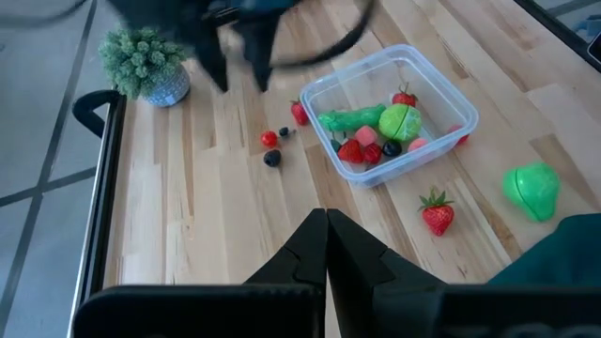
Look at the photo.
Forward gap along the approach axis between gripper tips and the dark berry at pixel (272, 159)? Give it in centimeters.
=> 31.9 cm.
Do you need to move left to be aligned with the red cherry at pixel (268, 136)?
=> yes
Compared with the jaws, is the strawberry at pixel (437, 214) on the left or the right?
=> right
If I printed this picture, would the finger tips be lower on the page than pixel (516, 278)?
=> No.
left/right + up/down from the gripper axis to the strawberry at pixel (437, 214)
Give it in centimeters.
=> The gripper should go 13.5 cm right and 10.1 cm down.
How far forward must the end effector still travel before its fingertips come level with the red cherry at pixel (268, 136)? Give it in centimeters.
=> That'd be 35.1 cm.
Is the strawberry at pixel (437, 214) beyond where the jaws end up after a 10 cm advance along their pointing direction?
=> yes
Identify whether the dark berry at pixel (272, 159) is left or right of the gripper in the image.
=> It's left for the dark berry at pixel (272, 159).
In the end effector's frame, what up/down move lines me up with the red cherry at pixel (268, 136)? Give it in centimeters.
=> In the end effector's frame, the vertical correction needed to align with the red cherry at pixel (268, 136) is 5.0 cm down.
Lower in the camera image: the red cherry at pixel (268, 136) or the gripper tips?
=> In the camera image, the gripper tips appear lower than the red cherry at pixel (268, 136).
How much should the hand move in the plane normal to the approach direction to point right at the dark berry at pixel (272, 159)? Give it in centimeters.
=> The alignment correction needed for the dark berry at pixel (272, 159) in the end effector's frame is 5.5 cm left and 7.5 cm down.
